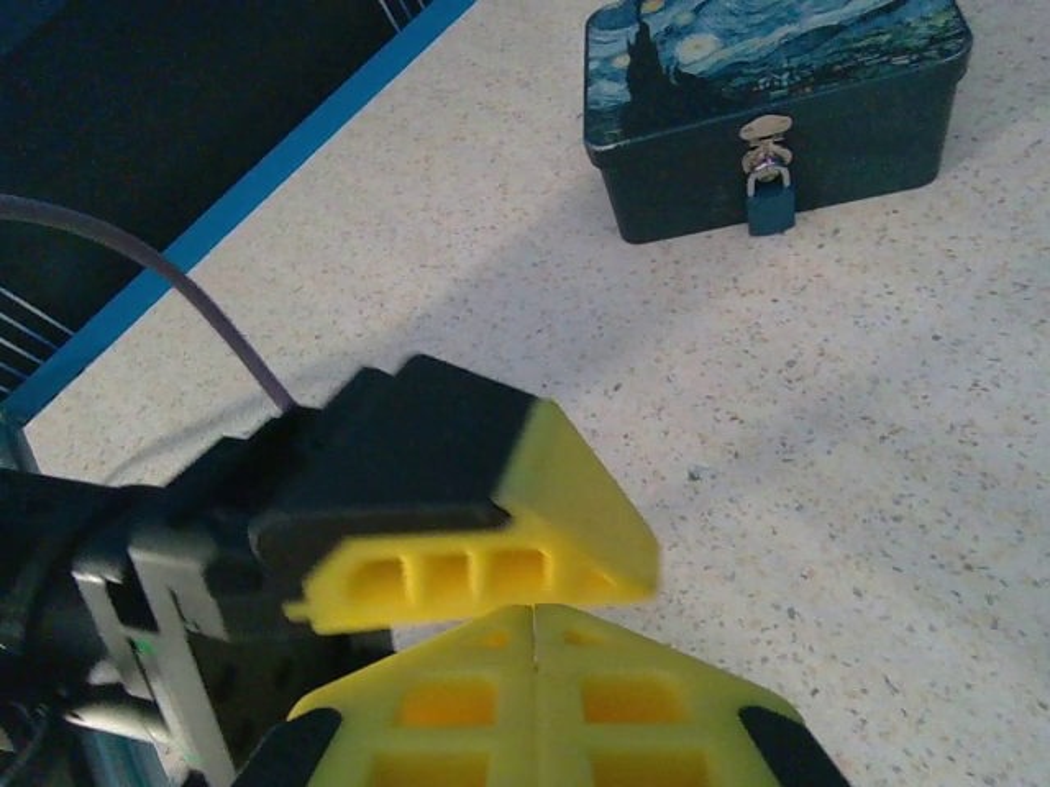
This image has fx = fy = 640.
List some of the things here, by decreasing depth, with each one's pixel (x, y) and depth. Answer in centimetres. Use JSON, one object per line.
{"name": "small blue padlock", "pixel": [770, 191], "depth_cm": 33.1}
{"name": "dark blue metal box", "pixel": [865, 87], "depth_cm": 28.5}

